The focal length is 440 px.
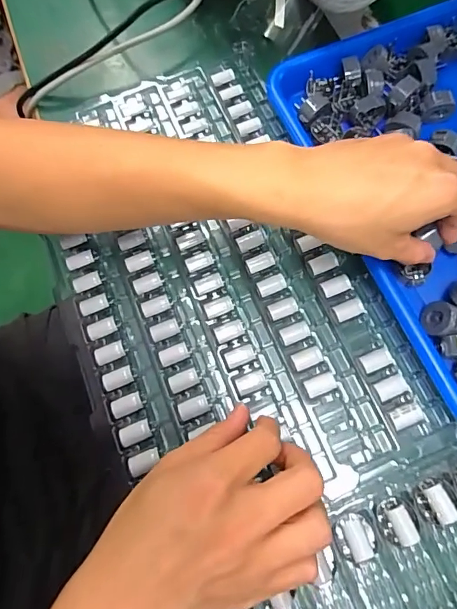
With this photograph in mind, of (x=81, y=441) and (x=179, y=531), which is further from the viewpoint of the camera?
(x=81, y=441)

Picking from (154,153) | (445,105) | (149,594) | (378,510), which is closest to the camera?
(149,594)

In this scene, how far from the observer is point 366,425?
30.3 cm

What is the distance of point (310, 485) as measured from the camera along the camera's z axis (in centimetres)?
23.7

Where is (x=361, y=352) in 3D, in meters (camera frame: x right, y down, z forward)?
(0.093, 0.032, 0.313)

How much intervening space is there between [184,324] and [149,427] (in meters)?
0.07

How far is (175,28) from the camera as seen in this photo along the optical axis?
1.385 feet

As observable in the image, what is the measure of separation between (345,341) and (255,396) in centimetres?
7.5

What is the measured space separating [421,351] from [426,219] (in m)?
0.10

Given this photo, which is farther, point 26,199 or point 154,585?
point 26,199

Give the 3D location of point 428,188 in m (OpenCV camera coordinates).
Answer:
(0.112, -0.066, 0.245)

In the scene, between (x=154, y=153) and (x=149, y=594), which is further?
(x=154, y=153)

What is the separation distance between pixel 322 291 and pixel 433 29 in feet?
0.87

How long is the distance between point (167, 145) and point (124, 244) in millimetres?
105

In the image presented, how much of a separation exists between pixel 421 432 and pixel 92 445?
28.9 centimetres

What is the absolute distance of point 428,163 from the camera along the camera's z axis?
0.25 m

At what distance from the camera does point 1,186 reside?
0.873 feet

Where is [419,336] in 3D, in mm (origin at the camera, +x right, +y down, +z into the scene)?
(129, 20, 303)

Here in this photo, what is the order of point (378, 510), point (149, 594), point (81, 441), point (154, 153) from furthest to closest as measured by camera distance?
point (81, 441), point (378, 510), point (154, 153), point (149, 594)

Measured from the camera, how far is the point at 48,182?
0.26m

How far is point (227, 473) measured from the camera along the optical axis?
0.23 meters

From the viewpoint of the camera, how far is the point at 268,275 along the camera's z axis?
1.089 feet

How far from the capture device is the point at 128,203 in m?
0.26
